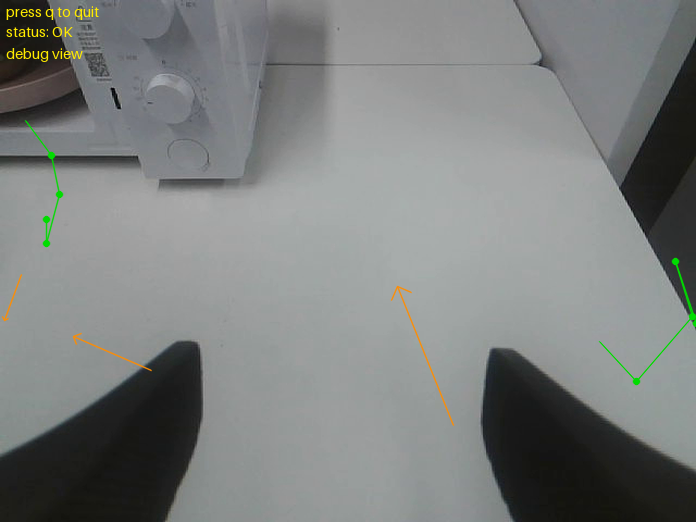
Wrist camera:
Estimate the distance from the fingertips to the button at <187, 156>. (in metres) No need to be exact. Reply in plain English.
It measures 0.42m.
